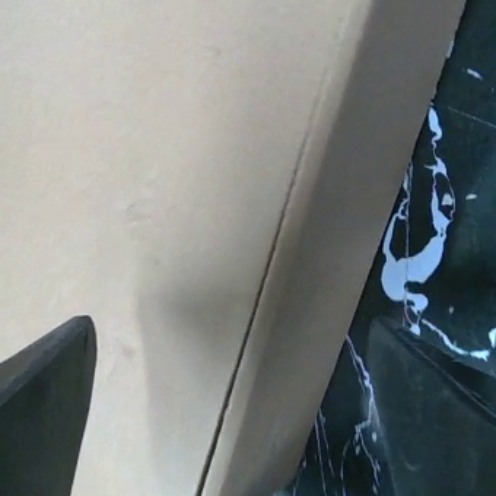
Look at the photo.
The arm's lateral step to align the jaws with the paper box @ <139, 115> is 2.6 cm to the left.
In the pointing direction, the distance still to close between the jaws and the paper box @ <139, 115> is 5.4 cm.
